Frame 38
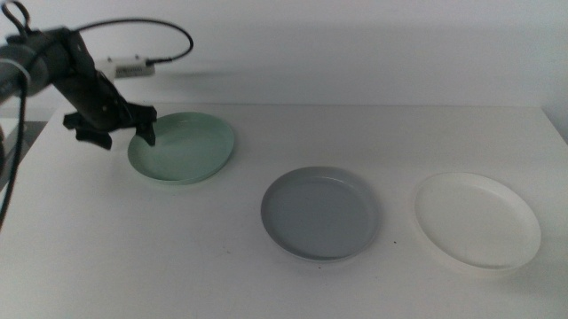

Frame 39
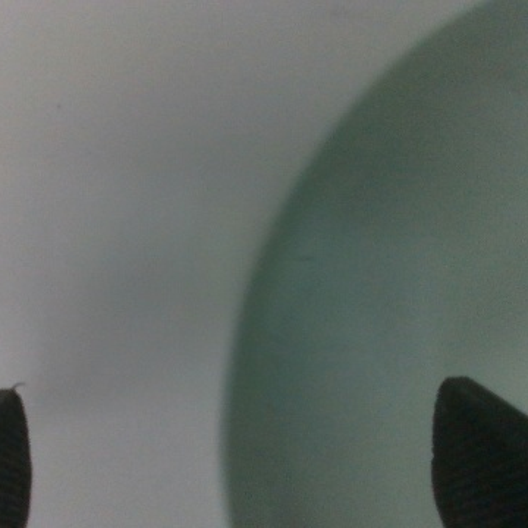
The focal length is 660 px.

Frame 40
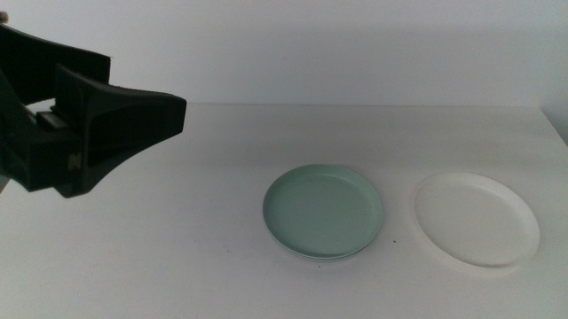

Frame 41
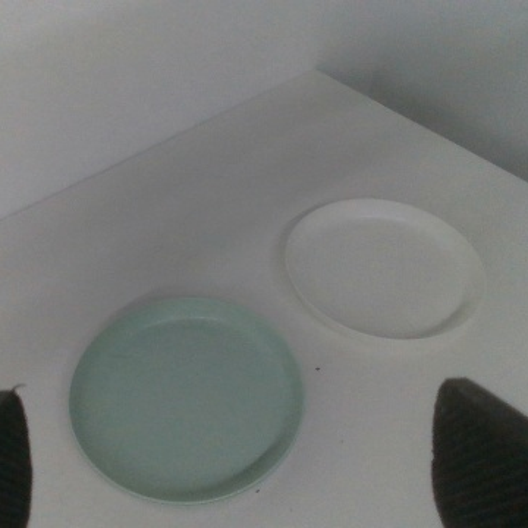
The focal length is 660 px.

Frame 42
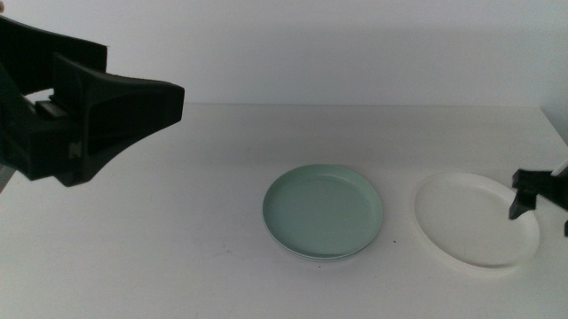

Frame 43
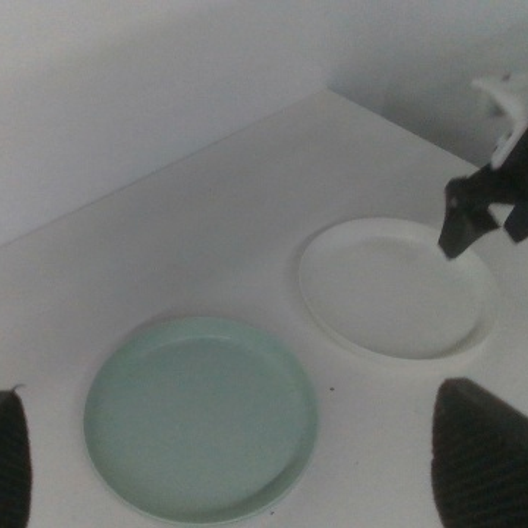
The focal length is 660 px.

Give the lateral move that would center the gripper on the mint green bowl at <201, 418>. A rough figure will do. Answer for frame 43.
left by 0.01 meters
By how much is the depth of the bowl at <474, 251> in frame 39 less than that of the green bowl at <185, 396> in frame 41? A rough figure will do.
0.39 meters
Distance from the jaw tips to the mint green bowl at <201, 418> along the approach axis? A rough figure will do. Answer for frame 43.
0.36 meters
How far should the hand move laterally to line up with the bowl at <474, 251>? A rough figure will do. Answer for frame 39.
right by 0.06 meters
